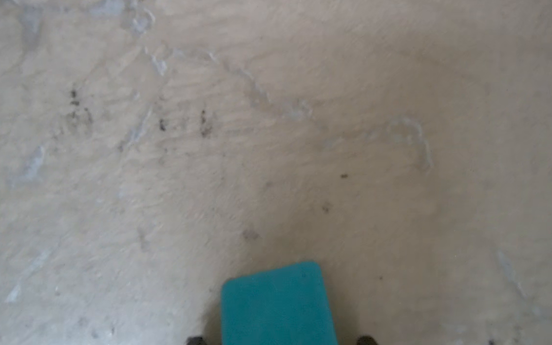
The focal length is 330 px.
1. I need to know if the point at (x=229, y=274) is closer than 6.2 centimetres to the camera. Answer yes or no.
no
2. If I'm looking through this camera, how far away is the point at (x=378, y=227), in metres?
0.098 metres
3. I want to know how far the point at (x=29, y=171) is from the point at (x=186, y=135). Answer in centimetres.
4.5 centimetres
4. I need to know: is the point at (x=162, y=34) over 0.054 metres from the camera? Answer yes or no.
yes
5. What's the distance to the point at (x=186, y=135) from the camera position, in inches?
3.7 inches
